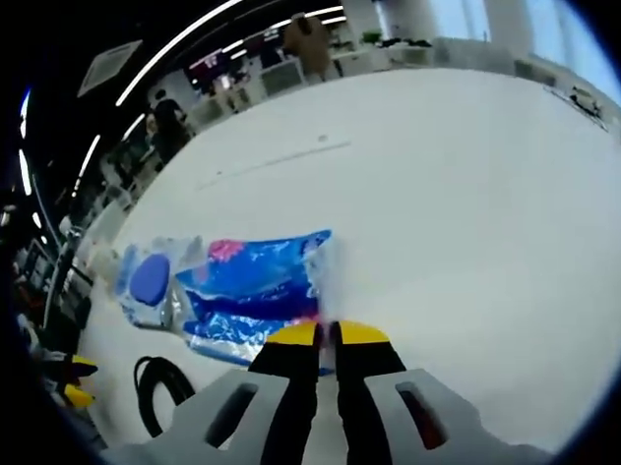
Prompt: From this vantage point, how far off is the point at (347, 130)? Reply in plain English.
Response: Its depth is about 28.7 cm.

Prompt: From this vantage point, how far off is the point at (321, 319)? Reply in plain English.
Response: Its depth is about 12.6 cm.

Prompt: From this vantage point, how far off is the point at (217, 326)? Reply in plain English.
Response: Its depth is about 14.2 cm.

Prompt: From this vantage point, how far off is the point at (282, 231)? Reply in plain English.
Response: Its depth is about 19.2 cm.

